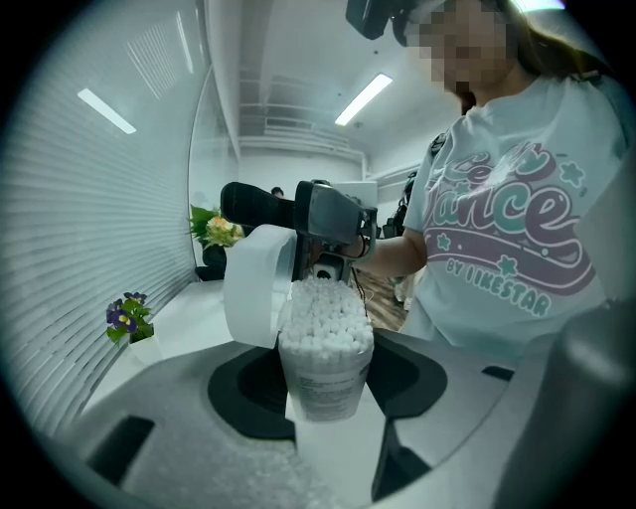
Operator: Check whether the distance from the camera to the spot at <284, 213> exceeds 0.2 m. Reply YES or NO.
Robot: NO
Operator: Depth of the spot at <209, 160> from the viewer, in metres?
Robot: 1.0
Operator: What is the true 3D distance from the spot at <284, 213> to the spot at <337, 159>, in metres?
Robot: 3.9
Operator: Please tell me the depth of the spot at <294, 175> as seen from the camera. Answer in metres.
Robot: 3.0
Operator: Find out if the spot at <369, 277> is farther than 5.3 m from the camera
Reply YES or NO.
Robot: NO
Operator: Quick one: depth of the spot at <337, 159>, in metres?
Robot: 3.3
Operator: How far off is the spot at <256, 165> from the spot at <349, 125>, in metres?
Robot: 2.1
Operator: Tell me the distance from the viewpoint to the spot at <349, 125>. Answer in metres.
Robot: 2.6
